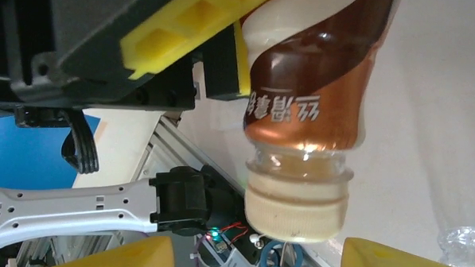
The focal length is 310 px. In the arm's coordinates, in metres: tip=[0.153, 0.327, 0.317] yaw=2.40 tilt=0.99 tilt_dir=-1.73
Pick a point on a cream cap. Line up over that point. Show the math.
Cream cap: at (296, 206)
Spot straight below the gripper: (446, 243)
Error right in the image ~ 0.022 m, ignoring height (the point only appears left of the landing spot because of the viewpoint)
Error up in the image ~ 0.012 m
Image right, in the arm's axes = (cos(yaw), sin(yaw)) = (cos(2.40), sin(2.40)) = (-0.737, 0.675)
Image up, in the arm's axes = (-sin(yaw), cos(yaw)) = (-0.675, -0.737)
Move = error right * image right + error up * image up = 0.022 * (-0.737, 0.675) + 0.012 * (-0.675, -0.737) = (-0.024, 0.006) m
New position = tip + move = (0.153, 0.327) + (-0.024, 0.006) = (0.129, 0.333) m
Length of the move = sqrt((-0.024)**2 + 0.006**2) = 0.025 m
Already lined up (within 0.02 m)? 0.025 >= 0.02, so no
